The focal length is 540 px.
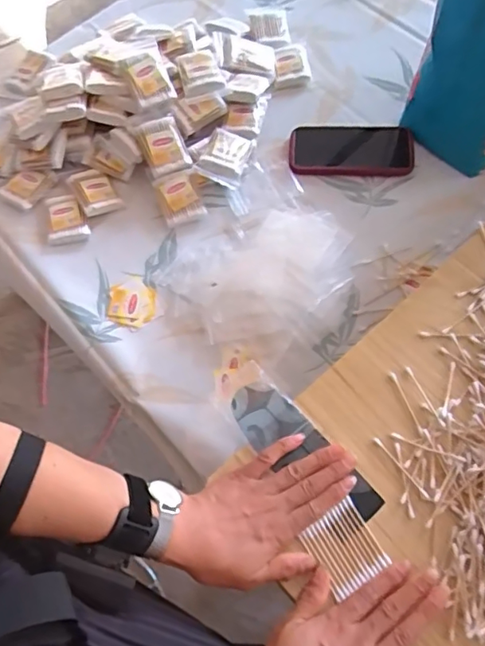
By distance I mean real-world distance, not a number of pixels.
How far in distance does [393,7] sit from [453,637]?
933 millimetres

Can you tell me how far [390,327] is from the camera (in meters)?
0.61

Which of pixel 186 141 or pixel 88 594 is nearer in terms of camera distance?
pixel 88 594

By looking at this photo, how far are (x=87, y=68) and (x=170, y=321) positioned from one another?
1.292 ft

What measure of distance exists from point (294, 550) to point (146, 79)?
0.62 m

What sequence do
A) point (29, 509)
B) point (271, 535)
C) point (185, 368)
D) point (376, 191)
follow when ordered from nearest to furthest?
point (29, 509), point (271, 535), point (185, 368), point (376, 191)

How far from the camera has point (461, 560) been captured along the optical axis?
488 mm

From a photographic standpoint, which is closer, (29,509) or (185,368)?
(29,509)

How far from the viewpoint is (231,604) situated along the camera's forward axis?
3.075ft

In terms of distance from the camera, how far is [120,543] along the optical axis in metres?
0.42

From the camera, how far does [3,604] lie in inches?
13.87

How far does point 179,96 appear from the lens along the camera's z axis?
767 millimetres

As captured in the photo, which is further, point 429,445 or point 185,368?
point 185,368

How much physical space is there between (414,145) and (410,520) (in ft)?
1.75

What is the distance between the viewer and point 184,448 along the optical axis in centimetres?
61.6

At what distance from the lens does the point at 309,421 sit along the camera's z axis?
56.2 cm

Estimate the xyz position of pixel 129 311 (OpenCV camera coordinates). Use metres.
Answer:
(-0.145, -0.015, 0.693)

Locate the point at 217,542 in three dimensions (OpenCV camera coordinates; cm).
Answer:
(-2.2, 18.9, 46.3)

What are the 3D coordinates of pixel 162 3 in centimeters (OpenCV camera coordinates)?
(-14.0, -55.5, 94.9)

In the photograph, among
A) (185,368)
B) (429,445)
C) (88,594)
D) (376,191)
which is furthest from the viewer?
(376,191)

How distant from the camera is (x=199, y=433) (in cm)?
61.4

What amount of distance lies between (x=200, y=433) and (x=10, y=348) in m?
0.79

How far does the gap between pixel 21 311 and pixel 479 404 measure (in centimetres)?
101.8
